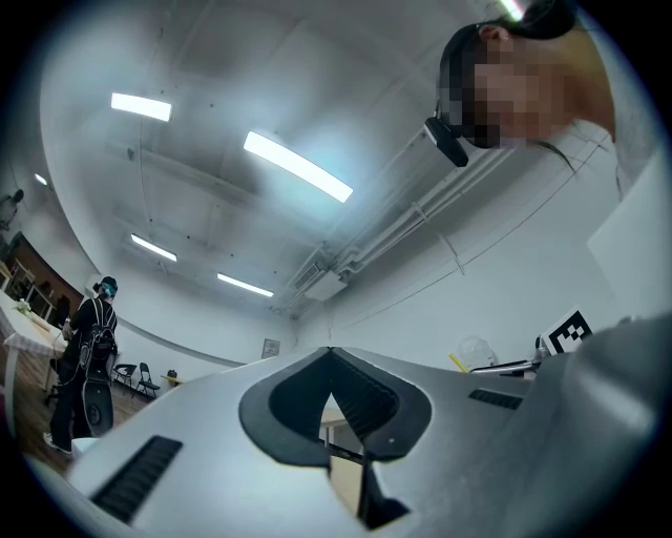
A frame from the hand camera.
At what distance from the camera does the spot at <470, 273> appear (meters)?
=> I'd say 1.476 m.
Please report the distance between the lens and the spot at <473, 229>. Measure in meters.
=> Estimated at 1.577 m.
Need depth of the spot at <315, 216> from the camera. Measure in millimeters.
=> Maybe 2726 mm.
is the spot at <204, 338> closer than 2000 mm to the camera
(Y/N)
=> N.
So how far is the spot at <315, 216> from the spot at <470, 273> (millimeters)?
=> About 2475 mm.
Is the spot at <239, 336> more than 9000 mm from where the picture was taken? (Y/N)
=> N.
